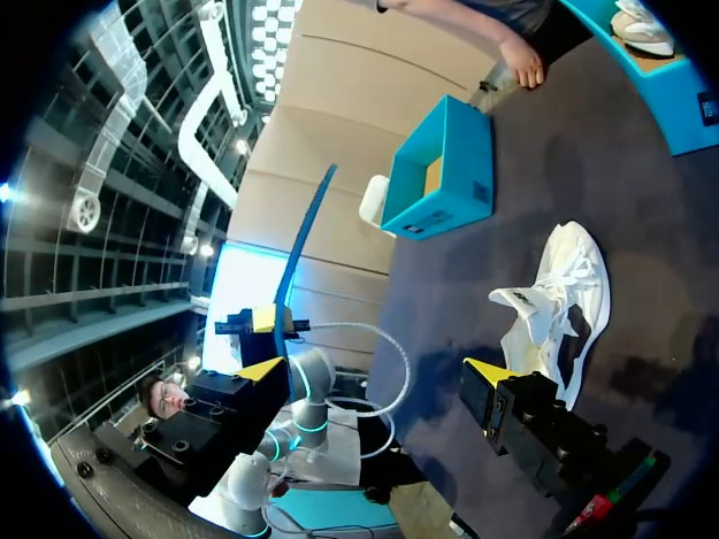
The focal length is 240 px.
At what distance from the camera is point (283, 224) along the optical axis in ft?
6.495

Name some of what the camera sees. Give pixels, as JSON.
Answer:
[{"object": "insole", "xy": [310, 217]}]

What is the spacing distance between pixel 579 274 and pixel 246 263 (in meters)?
1.916

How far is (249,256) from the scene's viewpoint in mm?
1750

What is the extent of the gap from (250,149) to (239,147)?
1.037 ft

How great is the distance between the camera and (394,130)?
2.201 m

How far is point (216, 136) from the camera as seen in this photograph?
4.644 metres

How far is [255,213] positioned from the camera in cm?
192.3

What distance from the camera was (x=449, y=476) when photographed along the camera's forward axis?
348 mm

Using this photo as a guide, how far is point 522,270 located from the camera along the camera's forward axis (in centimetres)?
35.0

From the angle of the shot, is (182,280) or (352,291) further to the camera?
(182,280)

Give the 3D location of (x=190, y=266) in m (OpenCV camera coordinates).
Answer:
(-4.516, -0.117, 5.321)

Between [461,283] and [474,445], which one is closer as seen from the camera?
[474,445]

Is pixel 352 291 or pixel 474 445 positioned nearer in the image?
pixel 474 445

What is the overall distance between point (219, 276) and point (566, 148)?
203.8cm

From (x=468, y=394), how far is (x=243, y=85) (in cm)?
670.4

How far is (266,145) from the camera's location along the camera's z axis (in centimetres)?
192.1

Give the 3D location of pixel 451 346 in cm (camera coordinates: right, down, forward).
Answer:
(20.8, 17.6, 50.4)
